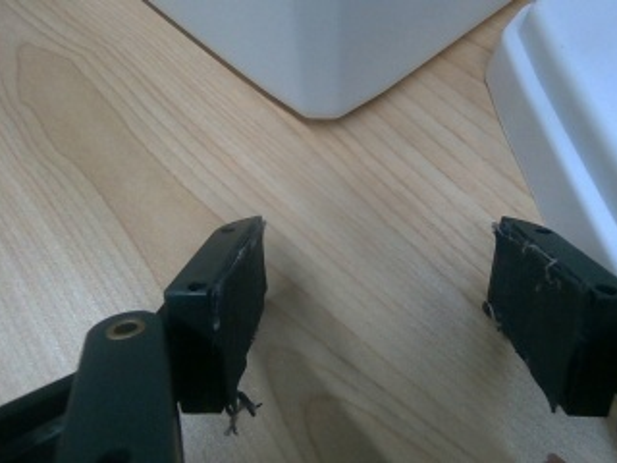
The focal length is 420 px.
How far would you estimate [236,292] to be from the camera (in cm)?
7.5

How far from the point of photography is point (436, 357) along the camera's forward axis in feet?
0.323

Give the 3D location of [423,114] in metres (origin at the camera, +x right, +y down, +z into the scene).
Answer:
(0.039, -0.039, 0.138)

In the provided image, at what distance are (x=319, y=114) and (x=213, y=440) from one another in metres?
0.092

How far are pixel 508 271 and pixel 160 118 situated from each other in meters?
0.119

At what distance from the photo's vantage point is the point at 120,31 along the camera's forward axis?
17.1cm

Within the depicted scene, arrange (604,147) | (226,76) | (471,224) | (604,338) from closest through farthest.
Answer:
(604,338), (604,147), (471,224), (226,76)

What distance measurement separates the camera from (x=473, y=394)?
9.4 cm

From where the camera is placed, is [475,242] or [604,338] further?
[475,242]

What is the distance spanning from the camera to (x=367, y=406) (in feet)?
0.310

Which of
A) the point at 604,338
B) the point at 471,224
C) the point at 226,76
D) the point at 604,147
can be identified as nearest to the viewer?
the point at 604,338

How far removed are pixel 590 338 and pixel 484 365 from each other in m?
0.038

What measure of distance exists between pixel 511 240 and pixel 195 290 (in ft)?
0.198

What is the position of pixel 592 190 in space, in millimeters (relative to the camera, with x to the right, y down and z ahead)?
(70, -10, 97)

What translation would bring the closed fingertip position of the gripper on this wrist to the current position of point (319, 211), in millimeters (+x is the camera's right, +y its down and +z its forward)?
(-13, -12, 10)

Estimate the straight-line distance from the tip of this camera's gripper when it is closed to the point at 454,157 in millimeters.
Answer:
45

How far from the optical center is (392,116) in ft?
0.453

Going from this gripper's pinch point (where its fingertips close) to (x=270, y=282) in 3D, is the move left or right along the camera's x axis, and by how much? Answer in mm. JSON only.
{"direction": "left", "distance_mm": 26}

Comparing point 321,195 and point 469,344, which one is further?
point 321,195

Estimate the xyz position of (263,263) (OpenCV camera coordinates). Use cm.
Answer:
(-1.0, 0.7, 9.7)

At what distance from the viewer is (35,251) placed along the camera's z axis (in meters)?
0.123

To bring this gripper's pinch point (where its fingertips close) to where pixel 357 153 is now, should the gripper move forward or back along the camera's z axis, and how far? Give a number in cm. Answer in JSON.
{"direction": "forward", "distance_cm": 2.0}

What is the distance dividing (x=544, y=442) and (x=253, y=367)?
67mm

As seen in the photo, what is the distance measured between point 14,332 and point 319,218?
83mm

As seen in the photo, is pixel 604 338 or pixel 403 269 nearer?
pixel 604 338

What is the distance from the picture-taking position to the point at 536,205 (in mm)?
117

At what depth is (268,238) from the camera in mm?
119
